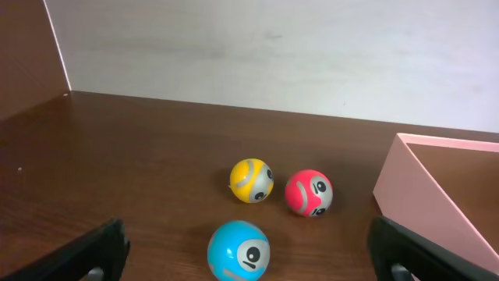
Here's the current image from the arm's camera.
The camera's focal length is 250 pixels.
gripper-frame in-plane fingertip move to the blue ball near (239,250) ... 0.9 cm to the left, 10.9 cm down
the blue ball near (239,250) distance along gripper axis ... 8.5 cm
